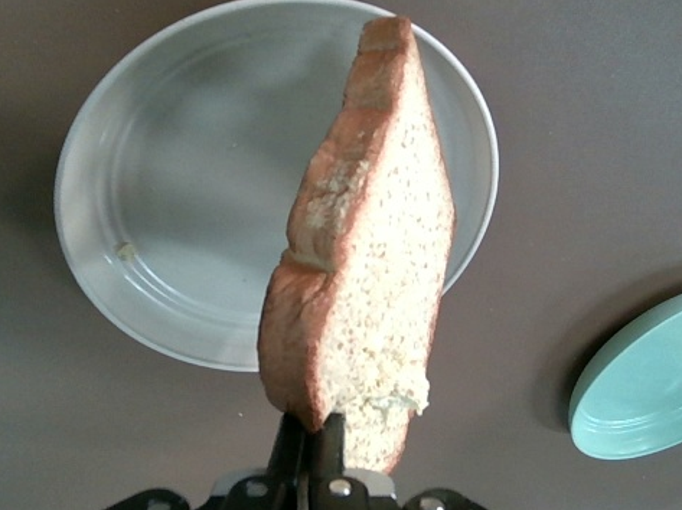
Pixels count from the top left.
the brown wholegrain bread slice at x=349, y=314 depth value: 14.8 cm
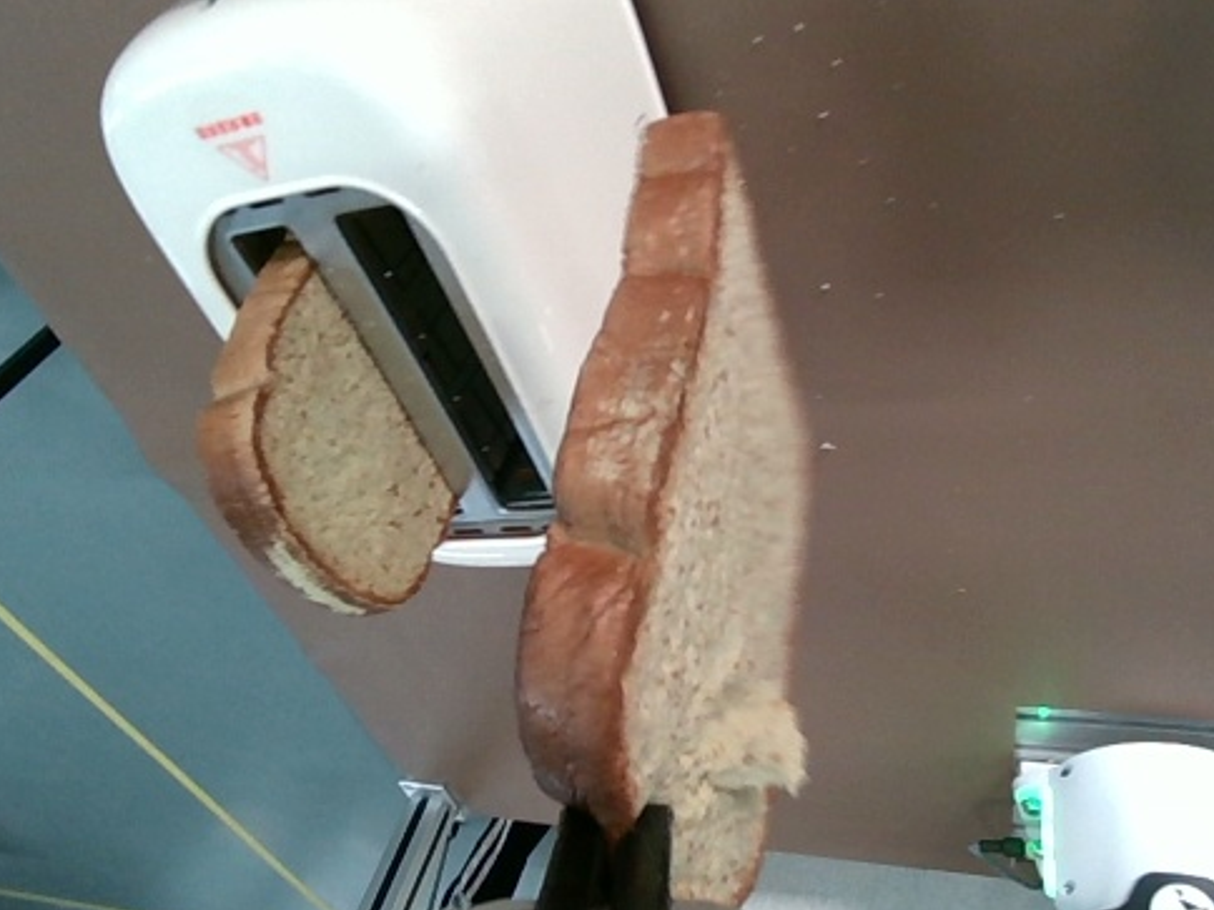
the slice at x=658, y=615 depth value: 14.3 cm
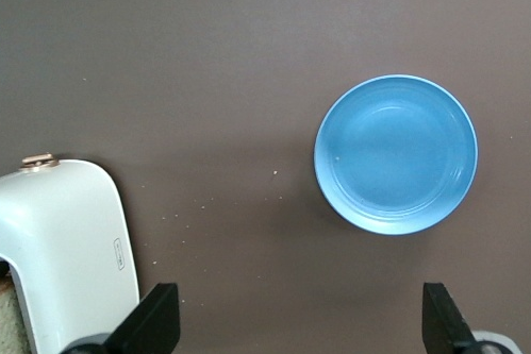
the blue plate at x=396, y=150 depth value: 51.7 cm
